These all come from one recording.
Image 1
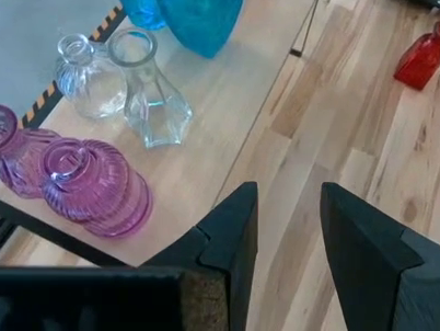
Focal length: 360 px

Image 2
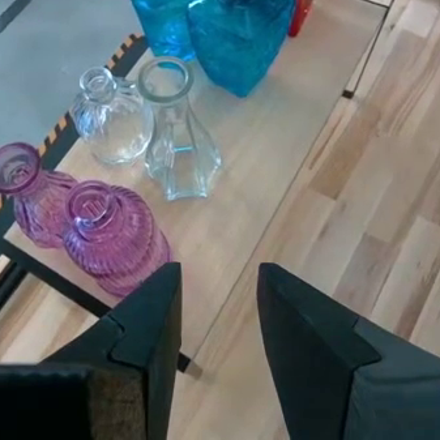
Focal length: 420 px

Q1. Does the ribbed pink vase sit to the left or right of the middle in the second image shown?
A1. Left.

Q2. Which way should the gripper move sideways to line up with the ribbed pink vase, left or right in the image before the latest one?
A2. Left.

